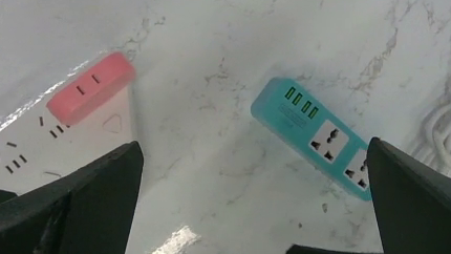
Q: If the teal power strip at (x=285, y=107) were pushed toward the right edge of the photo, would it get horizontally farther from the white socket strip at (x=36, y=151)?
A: yes
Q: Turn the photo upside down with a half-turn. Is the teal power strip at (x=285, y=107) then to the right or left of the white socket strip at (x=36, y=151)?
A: left
